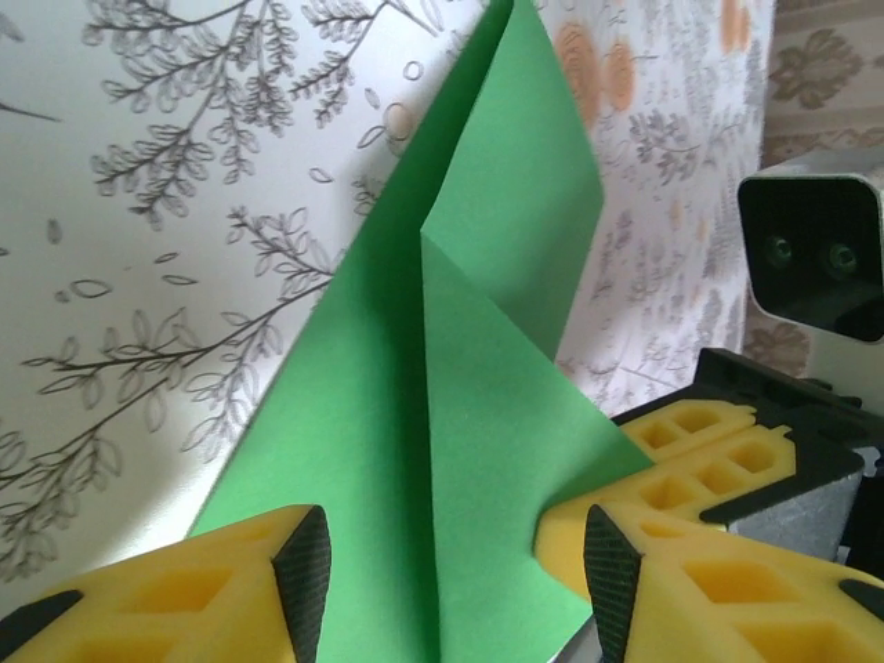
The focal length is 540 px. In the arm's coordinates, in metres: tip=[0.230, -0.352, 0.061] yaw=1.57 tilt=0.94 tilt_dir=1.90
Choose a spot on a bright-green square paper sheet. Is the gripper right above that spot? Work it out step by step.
Bright-green square paper sheet: at (439, 493)
Going straight down, the gripper lands at: (299, 465)
Error right in the image ~ 0.021 m
Error up in the image ~ -0.009 m
Image right, in the arm's axes = (cos(yaw), sin(yaw)) = (cos(1.57), sin(1.57)) = (0.001, 1.000)
Image up, in the arm's axes = (-sin(yaw), cos(yaw)) = (-1.000, 0.001)
Move = error right * image right + error up * image up = 0.021 * (0.001, 1.000) + (-0.009) * (-1.000, 0.001) = (0.009, 0.021) m
New position = tip + move = (0.230, -0.352) + (0.009, 0.021) = (0.239, -0.331) m
Length of the move = sqrt(0.009**2 + 0.021**2) = 0.023 m
Lined up (within 0.02 m)? 0.023 >= 0.02, so no
